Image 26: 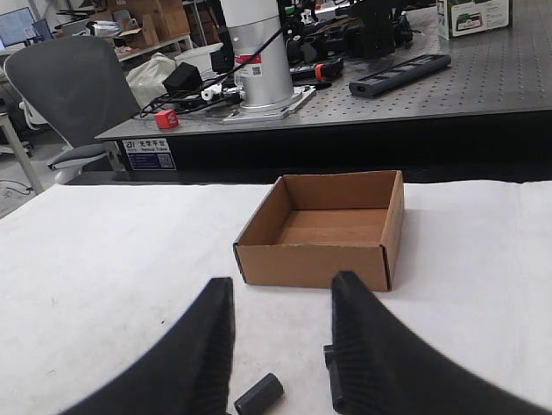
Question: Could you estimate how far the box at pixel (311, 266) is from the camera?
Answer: 0.389 metres

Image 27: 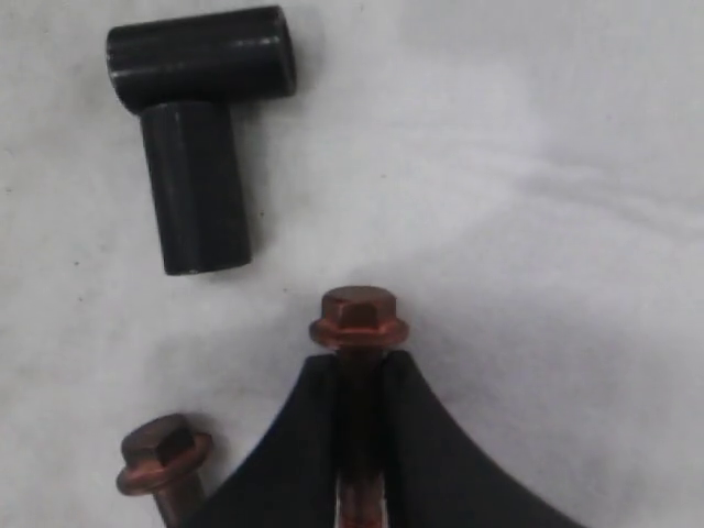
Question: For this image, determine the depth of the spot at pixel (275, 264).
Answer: 0.114 metres

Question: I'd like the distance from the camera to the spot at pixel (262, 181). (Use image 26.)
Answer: 0.661 metres

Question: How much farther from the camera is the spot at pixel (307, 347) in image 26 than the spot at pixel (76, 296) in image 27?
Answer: 0.223 metres

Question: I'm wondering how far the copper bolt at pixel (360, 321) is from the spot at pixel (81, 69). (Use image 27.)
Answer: 0.076 metres

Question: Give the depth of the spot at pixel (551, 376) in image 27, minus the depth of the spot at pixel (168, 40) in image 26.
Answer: -2.715 metres

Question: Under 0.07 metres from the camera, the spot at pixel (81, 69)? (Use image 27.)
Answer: no

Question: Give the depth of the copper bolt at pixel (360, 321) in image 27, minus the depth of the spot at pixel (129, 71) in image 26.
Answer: -2.630 metres

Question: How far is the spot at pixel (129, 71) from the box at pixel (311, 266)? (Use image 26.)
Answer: 2.698 metres

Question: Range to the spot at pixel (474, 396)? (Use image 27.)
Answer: 0.116 metres

